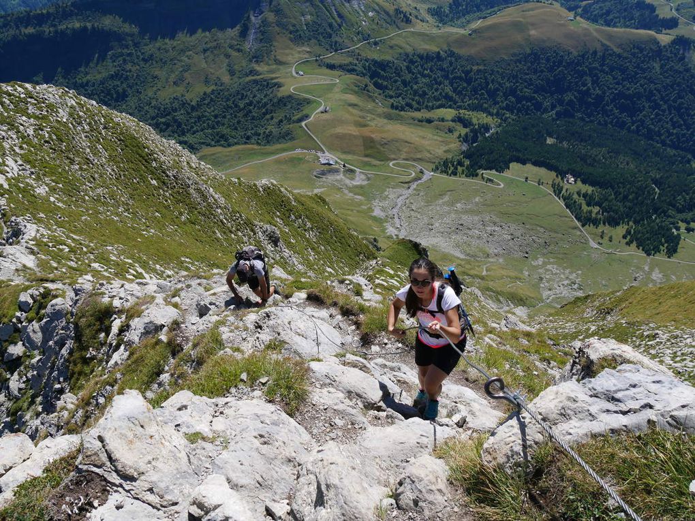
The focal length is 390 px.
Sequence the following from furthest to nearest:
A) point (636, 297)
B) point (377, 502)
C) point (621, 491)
point (636, 297) → point (377, 502) → point (621, 491)

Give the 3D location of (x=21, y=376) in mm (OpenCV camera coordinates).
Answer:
(-15978, 5677, 18922)

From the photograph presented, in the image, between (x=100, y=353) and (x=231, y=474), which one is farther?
(x=100, y=353)

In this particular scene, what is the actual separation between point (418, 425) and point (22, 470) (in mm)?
7621

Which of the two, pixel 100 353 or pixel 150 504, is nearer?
pixel 150 504

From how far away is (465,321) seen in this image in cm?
980

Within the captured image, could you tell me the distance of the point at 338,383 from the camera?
34.3ft

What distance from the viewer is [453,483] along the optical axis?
6.13m

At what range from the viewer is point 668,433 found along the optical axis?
5.52m

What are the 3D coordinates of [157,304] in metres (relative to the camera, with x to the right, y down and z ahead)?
(-8.47, 1.98, 17.23)

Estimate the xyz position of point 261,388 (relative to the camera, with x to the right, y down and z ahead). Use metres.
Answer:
(-2.19, 3.26, 9.83)

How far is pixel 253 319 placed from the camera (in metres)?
14.6

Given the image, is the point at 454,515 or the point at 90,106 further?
the point at 90,106

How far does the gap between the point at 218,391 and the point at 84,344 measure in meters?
12.2

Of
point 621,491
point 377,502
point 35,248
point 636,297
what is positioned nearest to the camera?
point 621,491

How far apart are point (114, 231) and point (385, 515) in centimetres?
3964

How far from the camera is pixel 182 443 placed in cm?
760

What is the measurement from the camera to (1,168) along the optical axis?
34.8 metres

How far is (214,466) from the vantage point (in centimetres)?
729

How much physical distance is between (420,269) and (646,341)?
34.1 metres

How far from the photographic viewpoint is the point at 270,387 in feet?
31.8

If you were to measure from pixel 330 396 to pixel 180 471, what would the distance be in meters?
3.84

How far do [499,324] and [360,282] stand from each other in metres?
16.0
